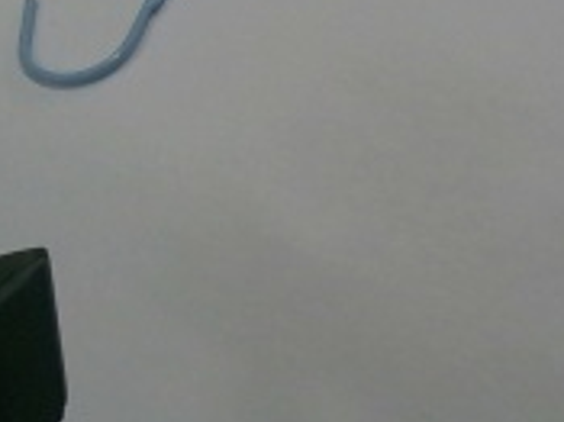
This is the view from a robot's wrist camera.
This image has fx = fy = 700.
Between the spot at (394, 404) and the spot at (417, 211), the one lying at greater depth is the spot at (417, 211).
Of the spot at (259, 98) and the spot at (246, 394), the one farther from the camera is the spot at (259, 98).
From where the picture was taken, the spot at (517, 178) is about 9.0 inches away.
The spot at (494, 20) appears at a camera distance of 10.4 inches.
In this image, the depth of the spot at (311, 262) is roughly 8.9 inches.
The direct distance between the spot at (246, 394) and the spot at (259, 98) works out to 4.4 inches.
